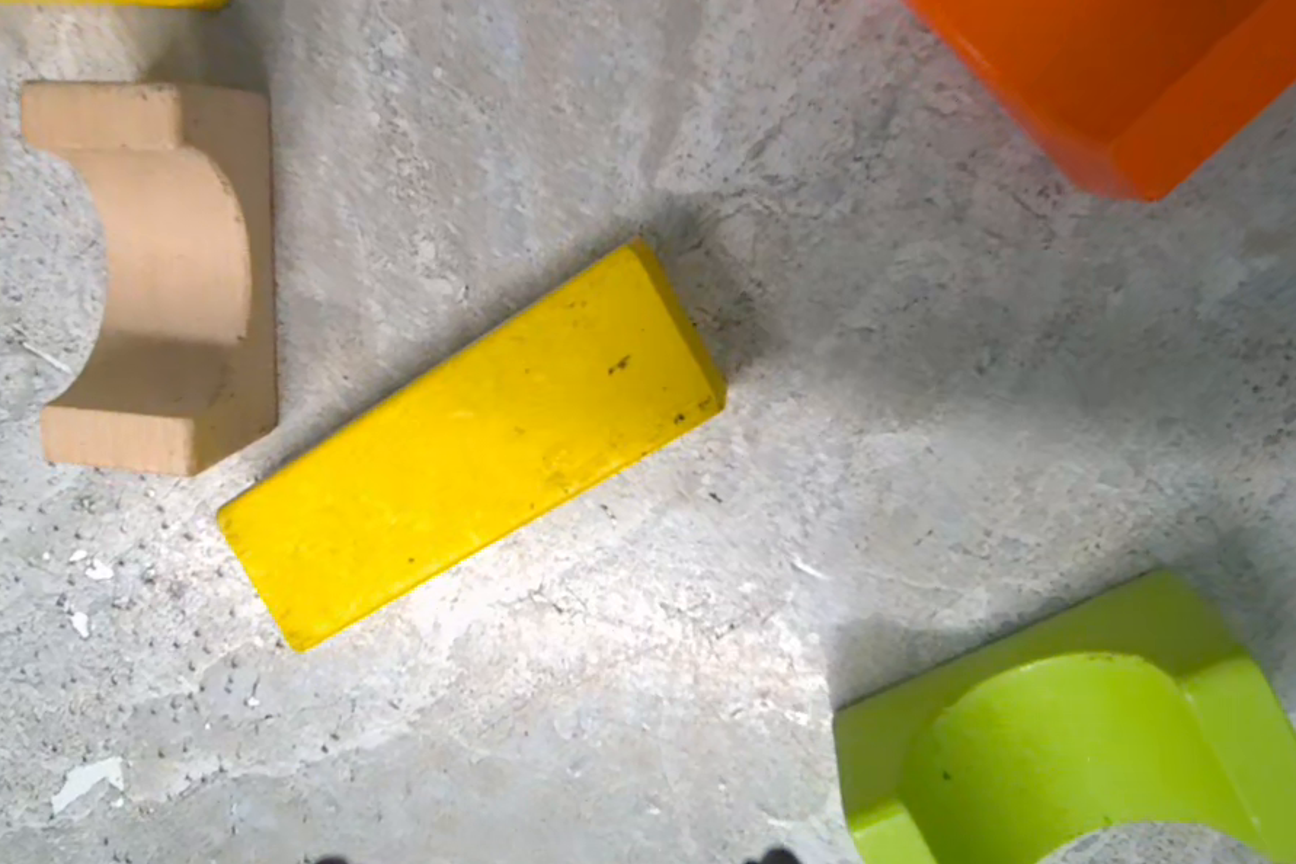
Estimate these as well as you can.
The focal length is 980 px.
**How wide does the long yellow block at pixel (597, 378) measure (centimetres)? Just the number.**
2.9

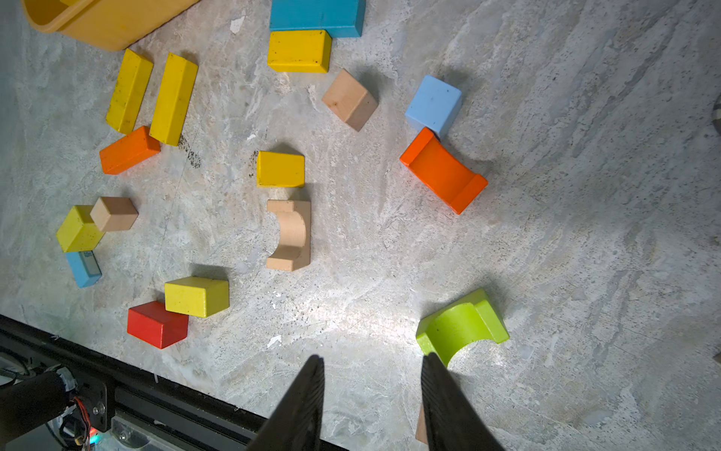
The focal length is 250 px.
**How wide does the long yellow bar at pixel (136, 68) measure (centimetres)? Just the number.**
3.3

